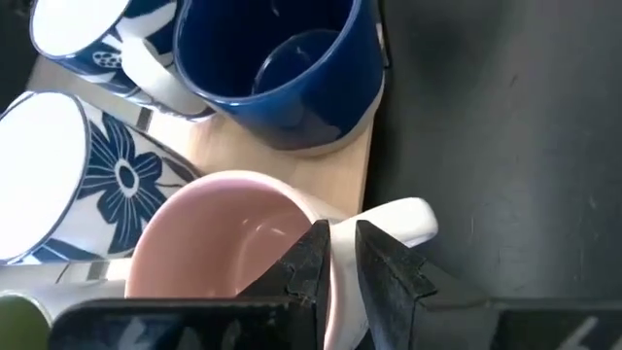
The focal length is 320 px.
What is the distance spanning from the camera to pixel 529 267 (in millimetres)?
201

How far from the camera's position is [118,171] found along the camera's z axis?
0.490 feet

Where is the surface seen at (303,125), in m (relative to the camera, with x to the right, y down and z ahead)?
(-0.005, -0.028, 0.171)

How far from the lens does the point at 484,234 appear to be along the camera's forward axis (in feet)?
0.70

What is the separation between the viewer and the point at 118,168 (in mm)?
149

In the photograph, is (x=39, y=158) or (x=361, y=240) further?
(x=39, y=158)

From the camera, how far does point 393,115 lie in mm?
257

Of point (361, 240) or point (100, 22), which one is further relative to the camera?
point (100, 22)

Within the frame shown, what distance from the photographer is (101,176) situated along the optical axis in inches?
5.58

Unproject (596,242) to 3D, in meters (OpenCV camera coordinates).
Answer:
(0.175, 0.040, 0.193)

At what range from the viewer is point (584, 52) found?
0.22m

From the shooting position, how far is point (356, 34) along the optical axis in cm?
14.5

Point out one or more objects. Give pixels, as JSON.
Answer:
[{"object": "pink mug", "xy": [220, 243]}]

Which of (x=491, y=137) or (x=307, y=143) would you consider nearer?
(x=307, y=143)

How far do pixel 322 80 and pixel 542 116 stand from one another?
0.17 m

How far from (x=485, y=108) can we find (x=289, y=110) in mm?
162

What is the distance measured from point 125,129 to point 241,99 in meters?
0.07

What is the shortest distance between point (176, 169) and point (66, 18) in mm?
97
